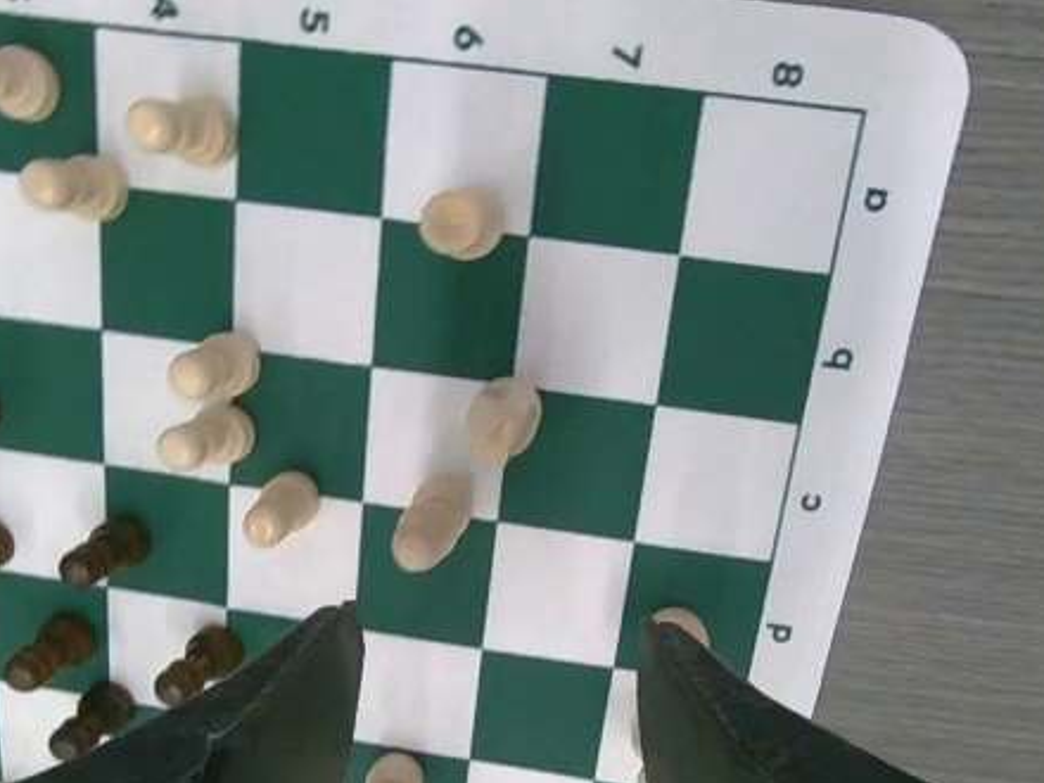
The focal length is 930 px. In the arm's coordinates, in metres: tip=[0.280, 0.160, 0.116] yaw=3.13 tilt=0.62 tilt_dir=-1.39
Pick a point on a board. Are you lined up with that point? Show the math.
Board: pixel (722, 172)
Spot straight below the gripper: (553, 495)
Error right in the picture: about 0.039 m
Error up in the picture: about 0.080 m
Picture right, in the arm's axes = (cos(yaw), sin(yaw)) = (cos(3.13), sin(3.13)) = (-1.000, 0.012)
Picture up, in the arm's axes = (-sin(yaw), cos(yaw)) = (-0.012, -1.000)
Move = error right * picture right + error up * picture up = 0.039 * (-1.000, 0.012) + 0.080 * (-0.012, -1.000) = (-0.040, -0.080) m
Goal = tip + move = (0.280, 0.160) + (-0.040, -0.080) = (0.240, 0.080) m
Length of the move = sqrt((-0.040)^2 + (-0.080)^2) = 0.089 m
Lined up (within 0.02 m)? 0.089 >= 0.02, so no
